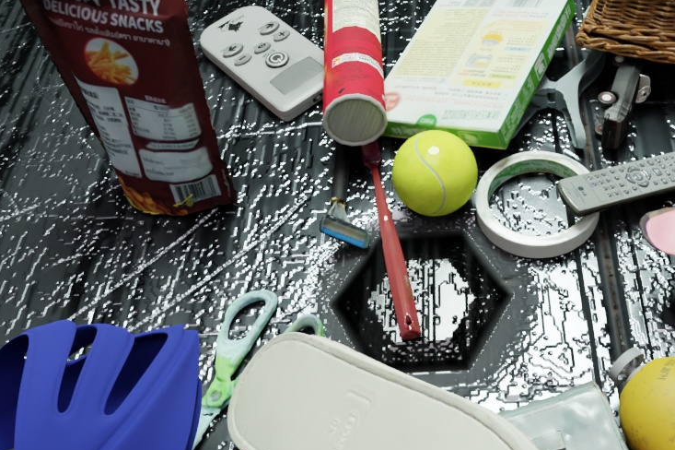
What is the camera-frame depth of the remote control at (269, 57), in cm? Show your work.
Opposite edges: (220, 18), (319, 99)
Physical size across the view ~ 11.8 cm
Size in pixels = sqrt((319 - 220)**2 + (99 - 18)**2) = 128 px
Focal length ~ 840 px
Distance from the camera = focal length * physical size / size in pixels = 840 * 11.8 / 128 = 77.4 cm
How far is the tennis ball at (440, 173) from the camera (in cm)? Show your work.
Opposite edges: (391, 171), (478, 171)
Physical size across the view ~ 6.6 cm
Size in pixels = 478 - 391 = 87 px
Distance from the camera = focal length * physical size / size in pixels = 840 * 6.6 / 87 = 63.7 cm
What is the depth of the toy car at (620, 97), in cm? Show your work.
Opposite edges: (640, 62), (601, 145)
Physical size across the view ~ 7.5 cm
Size in pixels = sqrt((640 - 601)**2 + (145 - 62)**2) = 92 px
Distance from the camera = focal length * physical size / size in pixels = 840 * 7.5 / 92 = 68.5 cm
